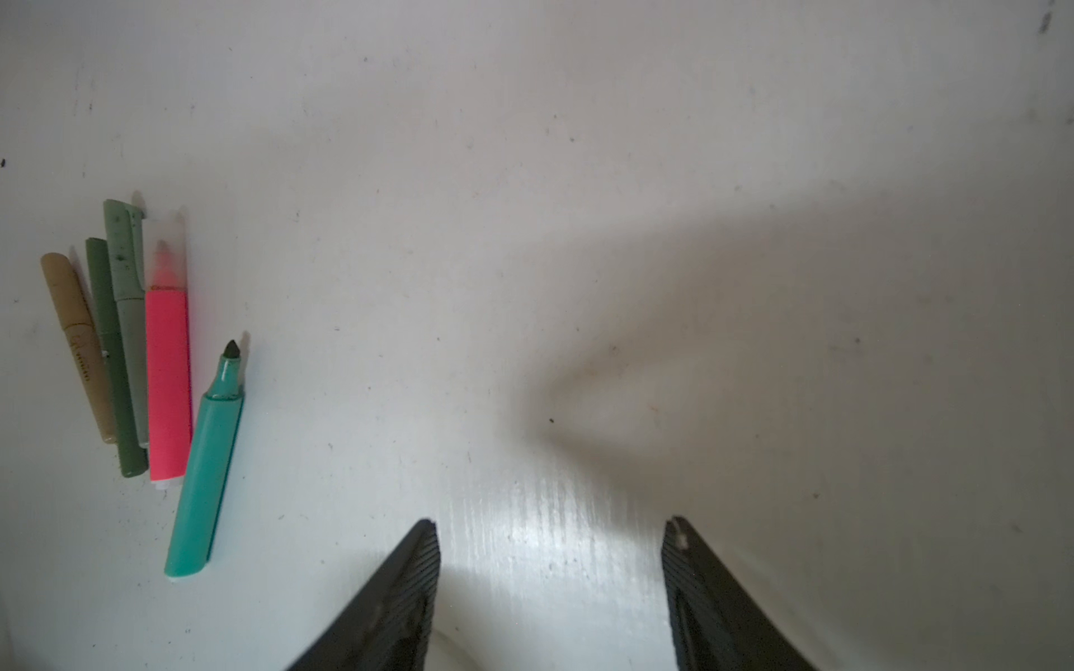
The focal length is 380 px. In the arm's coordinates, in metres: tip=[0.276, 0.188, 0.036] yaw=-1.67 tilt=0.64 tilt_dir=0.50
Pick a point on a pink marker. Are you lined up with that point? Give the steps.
Pink marker: pixel (169, 372)
Going straight down, the gripper lands at: (579, 499)
Gap right in the picture ≈ -0.221 m
Gap up in the picture ≈ 0.033 m
Picture right, in the arm's axes = (cos(yaw), sin(yaw)) = (cos(-1.67), sin(-1.67)) = (-0.099, -0.995)
Picture up, in the arm's axes = (-sin(yaw), cos(yaw)) = (0.995, -0.099)
Move = gap right × picture right + gap up × picture up = -0.221 × (-0.099, -0.995) + 0.033 × (0.995, -0.099) = (0.055, 0.217) m
New position = tip + move = (0.276, 0.188) + (0.055, 0.217) = (0.331, 0.405) m
Distance to move = √(0.055² + 0.217²) = 0.224 m
Lined up (within 0.02 m)? 0.224 ≥ 0.02, so no
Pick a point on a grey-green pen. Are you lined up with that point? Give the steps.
Grey-green pen: pixel (130, 291)
Going straight down, the gripper lands at: (579, 499)
Gap right in the picture ≈ -0.267 m
Gap up in the picture ≈ 0.076 m
Picture right, in the arm's axes = (cos(yaw), sin(yaw)) = (cos(-1.67), sin(-1.67)) = (-0.099, -0.995)
Picture up, in the arm's axes = (-sin(yaw), cos(yaw)) = (0.995, -0.099)
Move = gap right × picture right + gap up × picture up = -0.267 × (-0.099, -0.995) + 0.076 × (0.995, -0.099) = (0.102, 0.258) m
New position = tip + move = (0.276, 0.188) + (0.102, 0.258) = (0.378, 0.446) m
Distance to move = √(0.102² + 0.258²) = 0.277 m
Lined up (within 0.02 m)? 0.277 ≥ 0.02, so no
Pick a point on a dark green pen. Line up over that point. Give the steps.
Dark green pen: pixel (116, 360)
Going straight down, the gripper lands at: (579, 499)
Gap right in the picture ≈ -0.286 m
Gap up in the picture ≈ 0.038 m
Picture right, in the arm's axes = (cos(yaw), sin(yaw)) = (cos(-1.67), sin(-1.67)) = (-0.099, -0.995)
Picture up, in the arm's axes = (-sin(yaw), cos(yaw)) = (0.995, -0.099)
Move = gap right × picture right + gap up × picture up = -0.286 × (-0.099, -0.995) + 0.038 × (0.995, -0.099) = (0.066, 0.281) m
New position = tip + move = (0.276, 0.188) + (0.066, 0.281) = (0.342, 0.469) m
Distance to move = √(0.066² + 0.281²) = 0.289 m
Already lined up (within 0.02 m)? 0.289 ≥ 0.02, so no
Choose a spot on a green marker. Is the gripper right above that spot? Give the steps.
Green marker: pixel (205, 475)
Going straight down, the gripper lands at: (579, 499)
Gap right in the picture ≈ -0.188 m
Gap up in the picture ≈ -0.013 m (measured in the arm's xy plane; from this camera angle, the point appears above the landing spot)
Picture right, in the arm's axes = (cos(yaw), sin(yaw)) = (cos(-1.67), sin(-1.67)) = (-0.099, -0.995)
Picture up, in the arm's axes = (-sin(yaw), cos(yaw)) = (0.995, -0.099)
Move = gap right × picture right + gap up × picture up = -0.188 × (-0.099, -0.995) + (-0.013) × (0.995, -0.099) = (0.006, 0.188) m
New position = tip + move = (0.276, 0.188) + (0.006, 0.188) = (0.282, 0.376) m
Distance to move = √(0.006² + 0.188²) = 0.188 m
Lined up (within 0.02 m)? 0.188 ≥ 0.02, so no
